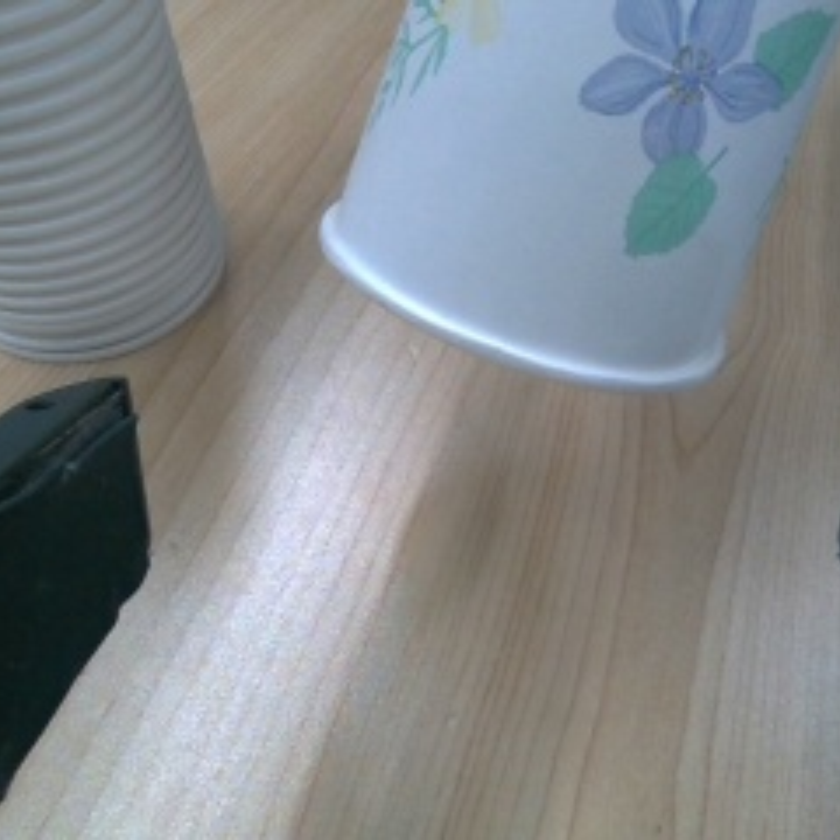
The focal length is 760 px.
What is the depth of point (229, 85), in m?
0.267
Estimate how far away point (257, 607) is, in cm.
16.2
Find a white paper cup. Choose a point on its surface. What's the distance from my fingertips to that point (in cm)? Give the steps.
Where the fingertips would meet: at (515, 433), depth ~ 11.2 cm
White paper cup: at (547, 218), depth ~ 10.3 cm
Ahead = object depth - fingertip depth = 10.3 - 11.2 = -0.9 cm
Right of the fingertips ~ 0.4 cm
Down from the fingertips ~ -2.9 cm
Total distance = sqrt(ahead**2 + right**2 + down**2) = sqrt((-0.9)**2 + 0.4**2 + (-2.9)**2) = 3.1 cm
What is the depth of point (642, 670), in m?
0.158
